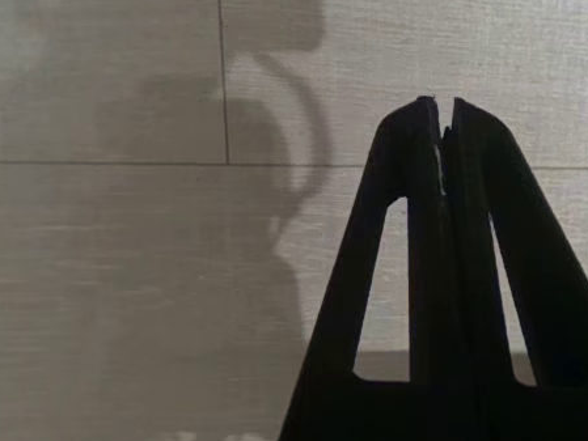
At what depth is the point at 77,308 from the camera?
0.533 m

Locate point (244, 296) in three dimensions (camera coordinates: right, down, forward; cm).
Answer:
(-2.8, 4.4, 51.7)

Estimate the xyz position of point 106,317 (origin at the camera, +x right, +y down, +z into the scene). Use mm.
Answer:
(-111, 57, 533)

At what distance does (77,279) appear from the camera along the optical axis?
0.525 meters

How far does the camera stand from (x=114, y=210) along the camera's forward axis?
0.504m

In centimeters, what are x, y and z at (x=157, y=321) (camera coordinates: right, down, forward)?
(-8.0, 6.0, 53.1)

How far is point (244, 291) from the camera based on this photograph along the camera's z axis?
1.694ft

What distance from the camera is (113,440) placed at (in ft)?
1.866

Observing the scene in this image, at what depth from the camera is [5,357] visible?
55.2cm

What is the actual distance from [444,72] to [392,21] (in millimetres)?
40

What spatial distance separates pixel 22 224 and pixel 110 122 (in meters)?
0.086

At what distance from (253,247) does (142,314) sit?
0.274 feet

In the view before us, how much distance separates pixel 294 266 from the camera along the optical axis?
19.88 inches

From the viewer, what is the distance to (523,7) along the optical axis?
1.416 feet

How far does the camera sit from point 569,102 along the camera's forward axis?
1.473 ft

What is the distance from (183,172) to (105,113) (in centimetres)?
5.4
